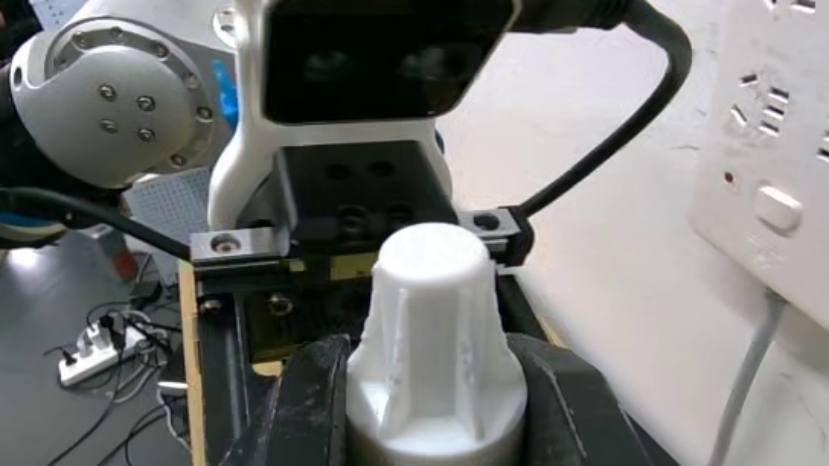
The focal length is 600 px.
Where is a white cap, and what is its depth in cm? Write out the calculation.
Pixel: (433, 338)
Edges: (348, 383), (524, 383)
Apparent size = 524 − 348 = 176 px
Physical size ≈ 2.4 cm
Depth = focal length × physical size ÷ apparent size = 600 × 2.4 ÷ 176 = 8.2 cm
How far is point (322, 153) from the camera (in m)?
0.14
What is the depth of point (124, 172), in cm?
22.7
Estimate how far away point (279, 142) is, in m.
0.14
